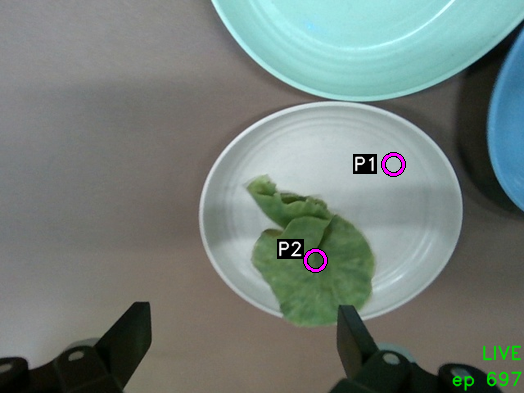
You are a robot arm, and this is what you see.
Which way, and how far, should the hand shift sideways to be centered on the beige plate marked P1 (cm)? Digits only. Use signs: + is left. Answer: -10.5
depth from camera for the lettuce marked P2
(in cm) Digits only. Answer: 27.0
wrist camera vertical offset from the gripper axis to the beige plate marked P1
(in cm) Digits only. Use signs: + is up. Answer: +8.2
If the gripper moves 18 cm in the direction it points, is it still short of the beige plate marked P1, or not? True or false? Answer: false
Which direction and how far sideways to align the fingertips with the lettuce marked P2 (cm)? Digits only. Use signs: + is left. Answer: -5.3
